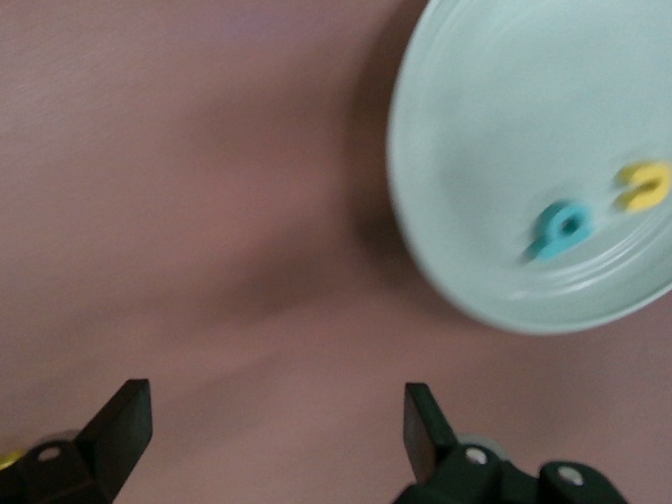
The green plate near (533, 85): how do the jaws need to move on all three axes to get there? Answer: right 0.115 meters, up 0.123 meters and forward 0.053 meters
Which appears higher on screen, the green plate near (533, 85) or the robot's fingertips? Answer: the green plate near (533, 85)
